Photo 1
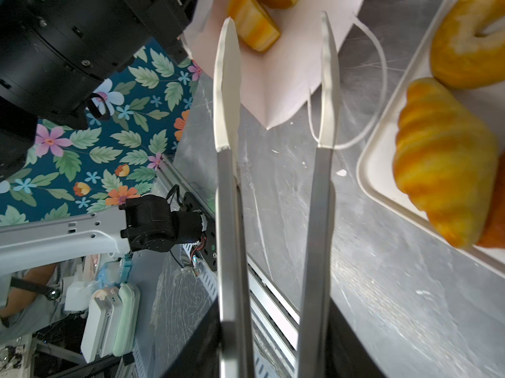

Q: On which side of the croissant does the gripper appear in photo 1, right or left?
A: left
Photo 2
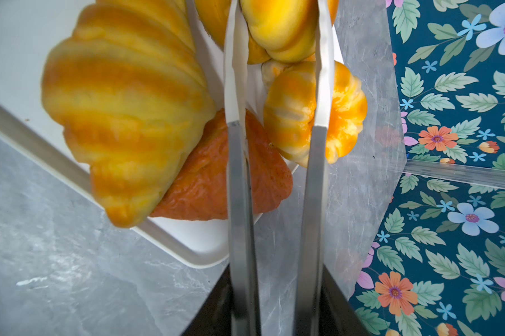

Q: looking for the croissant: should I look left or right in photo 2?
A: left
